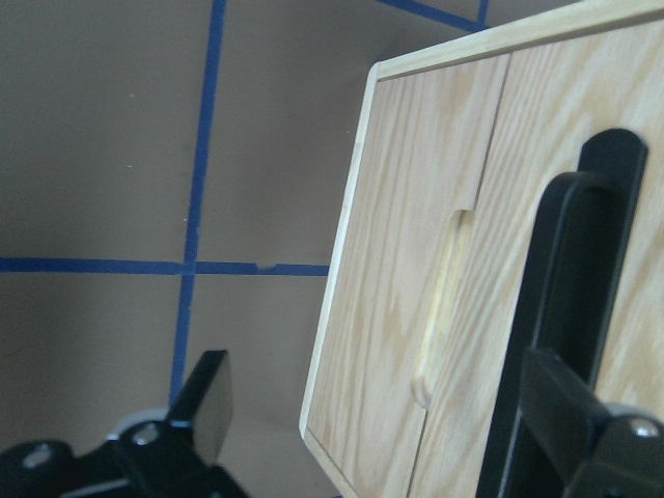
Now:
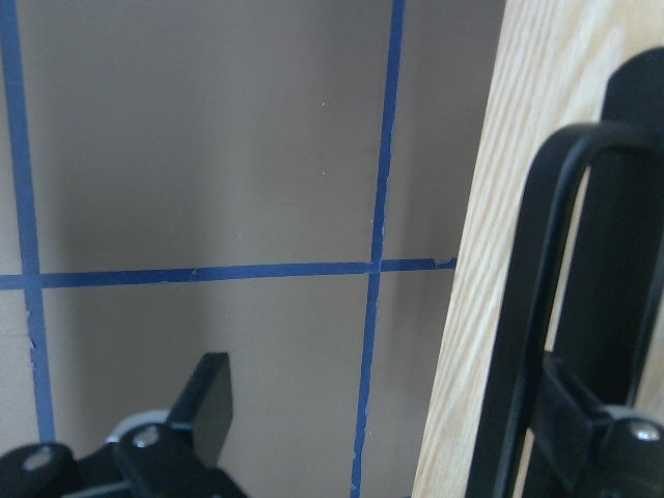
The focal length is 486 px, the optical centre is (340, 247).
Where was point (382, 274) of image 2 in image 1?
[196, 276]
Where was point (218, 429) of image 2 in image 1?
on the gripper
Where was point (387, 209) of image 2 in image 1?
[203, 208]
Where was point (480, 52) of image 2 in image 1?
[304, 64]
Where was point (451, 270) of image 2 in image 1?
[278, 277]
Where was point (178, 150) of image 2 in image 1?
out of view
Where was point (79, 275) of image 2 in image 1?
out of view
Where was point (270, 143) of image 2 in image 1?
[68, 127]
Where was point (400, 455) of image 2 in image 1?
hidden
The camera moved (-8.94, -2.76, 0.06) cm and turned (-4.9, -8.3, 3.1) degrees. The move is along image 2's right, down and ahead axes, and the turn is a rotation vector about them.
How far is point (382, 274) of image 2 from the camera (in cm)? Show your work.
Same point in image 1: (196, 276)
Lens distortion: small
Corrected for the turn = (196, 276) rotated by (4.9, 8.3, -3.1) degrees = (271, 240)
Parallax in x = 271 - 382 = -111 px
Pixels from centre = 271 - 340 = -69 px
Depth = (focal length * move right - pixels from centre * move ahead) / parallax = (486 * (-8.94) - (-69) * 0.06) / (-111) = (-4344.84 - (-4.14)) / (-111) = -4340.7 / (-111) = 39.1 cm
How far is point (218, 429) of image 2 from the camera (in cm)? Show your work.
Same point in image 1: it moves with the camera, so can't triangulate
Depth ≈ 12.9 cm
